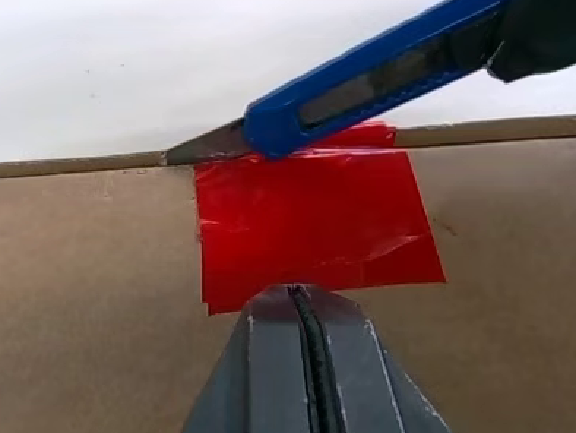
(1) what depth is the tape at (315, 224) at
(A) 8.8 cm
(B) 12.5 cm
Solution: (B)
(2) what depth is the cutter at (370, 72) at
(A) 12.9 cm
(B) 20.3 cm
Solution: (A)
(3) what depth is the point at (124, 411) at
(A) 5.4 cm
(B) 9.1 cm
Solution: (B)
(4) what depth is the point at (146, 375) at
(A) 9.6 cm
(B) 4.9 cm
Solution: (A)
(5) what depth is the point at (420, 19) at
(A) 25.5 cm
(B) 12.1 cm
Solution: (B)
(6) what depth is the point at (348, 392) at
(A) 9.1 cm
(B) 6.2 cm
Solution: (B)
